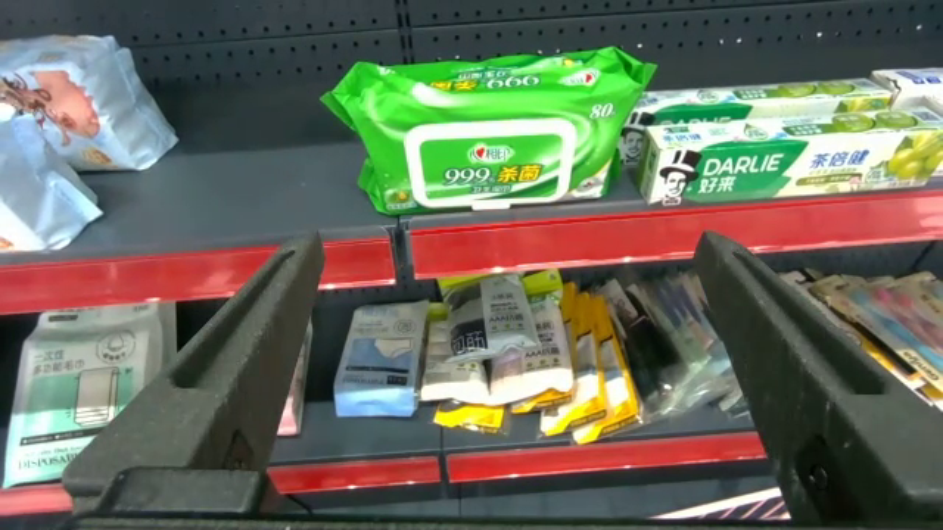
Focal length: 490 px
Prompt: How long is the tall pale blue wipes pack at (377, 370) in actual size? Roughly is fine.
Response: 7 in.

